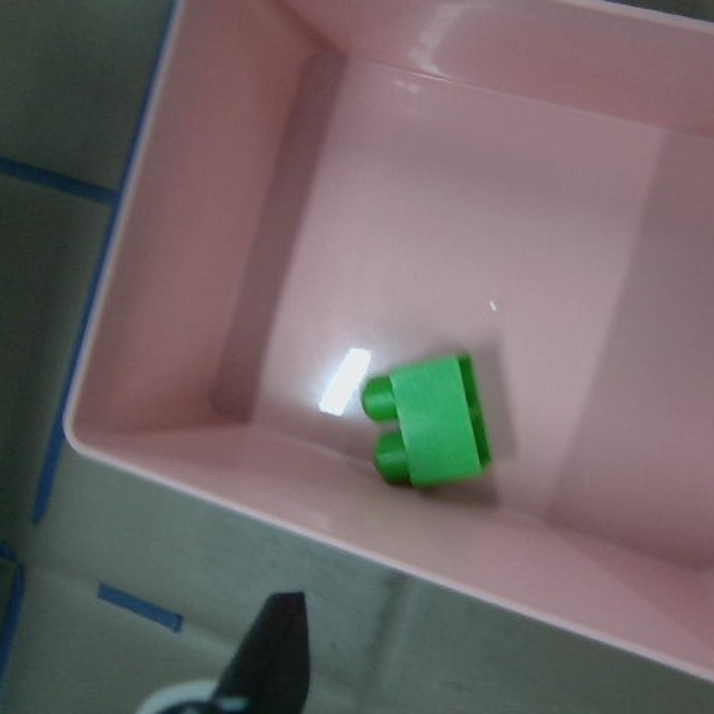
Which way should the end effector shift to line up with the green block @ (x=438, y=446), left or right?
Left, that's it.

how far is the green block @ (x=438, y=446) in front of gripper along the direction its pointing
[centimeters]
19.5 cm.

